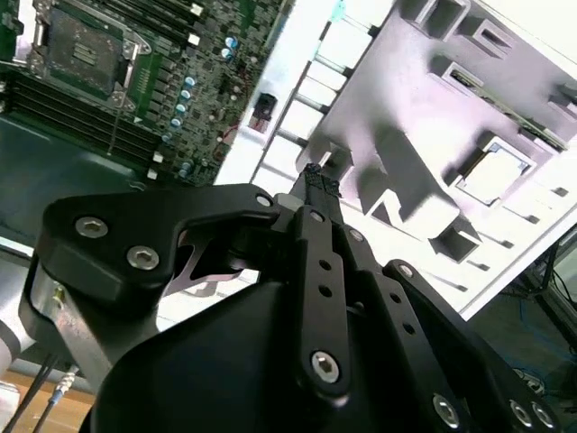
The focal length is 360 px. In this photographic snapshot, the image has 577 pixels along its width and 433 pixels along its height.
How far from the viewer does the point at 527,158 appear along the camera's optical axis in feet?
1.133

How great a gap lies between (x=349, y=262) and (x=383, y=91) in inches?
10.42

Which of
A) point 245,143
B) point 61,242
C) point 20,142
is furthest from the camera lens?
point 20,142

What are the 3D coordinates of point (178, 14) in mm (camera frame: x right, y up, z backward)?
(-88, 162, -288)

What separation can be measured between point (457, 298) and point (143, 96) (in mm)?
442

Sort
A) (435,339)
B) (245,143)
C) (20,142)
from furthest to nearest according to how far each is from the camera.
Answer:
(20,142)
(245,143)
(435,339)

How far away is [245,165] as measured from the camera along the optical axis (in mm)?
195

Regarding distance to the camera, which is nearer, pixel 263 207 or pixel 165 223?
pixel 165 223

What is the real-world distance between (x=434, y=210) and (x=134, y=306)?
0.682 ft

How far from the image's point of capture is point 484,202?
0.373 m

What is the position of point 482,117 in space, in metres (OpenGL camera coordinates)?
(0.187, 0.093, -0.339)

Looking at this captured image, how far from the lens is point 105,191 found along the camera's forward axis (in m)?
0.328

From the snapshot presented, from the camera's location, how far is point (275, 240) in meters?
0.110

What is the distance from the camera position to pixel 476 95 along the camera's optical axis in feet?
1.052

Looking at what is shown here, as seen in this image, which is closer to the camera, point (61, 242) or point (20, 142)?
point (61, 242)

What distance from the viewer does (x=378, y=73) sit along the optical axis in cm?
32.3

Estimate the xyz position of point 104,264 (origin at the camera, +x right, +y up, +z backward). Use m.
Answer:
(-0.034, -0.009, -0.067)

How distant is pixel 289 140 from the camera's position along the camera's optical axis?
36.5 centimetres

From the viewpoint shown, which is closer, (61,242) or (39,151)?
(61,242)

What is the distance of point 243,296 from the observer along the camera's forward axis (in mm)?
80

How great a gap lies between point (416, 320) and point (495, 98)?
29.4 centimetres

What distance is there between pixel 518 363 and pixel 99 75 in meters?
2.228

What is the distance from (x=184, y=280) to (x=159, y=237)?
0.078 ft
